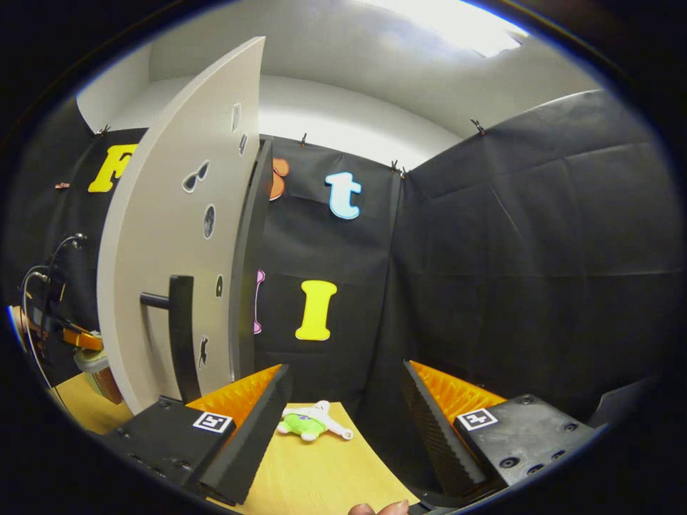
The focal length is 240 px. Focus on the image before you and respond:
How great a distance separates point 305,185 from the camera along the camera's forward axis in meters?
1.120

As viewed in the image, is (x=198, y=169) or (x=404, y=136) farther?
(x=404, y=136)

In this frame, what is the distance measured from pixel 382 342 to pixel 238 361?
3.033ft

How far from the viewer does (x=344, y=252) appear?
118.7 cm

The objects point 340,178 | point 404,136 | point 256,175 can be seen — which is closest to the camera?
point 256,175

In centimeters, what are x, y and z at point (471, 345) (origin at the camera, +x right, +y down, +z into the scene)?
(45.7, 35.0, 67.1)

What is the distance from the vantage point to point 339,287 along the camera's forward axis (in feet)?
3.806

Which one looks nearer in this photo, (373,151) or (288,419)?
(288,419)

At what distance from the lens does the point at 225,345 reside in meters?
0.385

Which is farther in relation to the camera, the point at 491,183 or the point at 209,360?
the point at 491,183

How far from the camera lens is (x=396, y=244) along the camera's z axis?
50.16 inches

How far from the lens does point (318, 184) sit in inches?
45.24

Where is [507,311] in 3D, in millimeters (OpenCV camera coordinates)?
(523, 191, 578)

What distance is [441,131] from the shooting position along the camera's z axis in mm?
2105

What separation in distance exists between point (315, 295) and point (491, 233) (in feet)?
2.754

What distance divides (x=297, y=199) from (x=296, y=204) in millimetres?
31

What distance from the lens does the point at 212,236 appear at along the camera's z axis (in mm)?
287

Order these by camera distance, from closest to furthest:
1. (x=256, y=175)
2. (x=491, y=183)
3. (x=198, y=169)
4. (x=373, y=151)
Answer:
(x=198, y=169) < (x=256, y=175) < (x=491, y=183) < (x=373, y=151)

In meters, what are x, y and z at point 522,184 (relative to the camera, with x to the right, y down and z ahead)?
(0.619, -0.290, 0.581)

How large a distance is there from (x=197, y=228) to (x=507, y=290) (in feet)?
2.644

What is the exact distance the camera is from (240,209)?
0.446 meters

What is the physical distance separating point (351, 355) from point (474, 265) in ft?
2.739

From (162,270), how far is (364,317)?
1154 mm
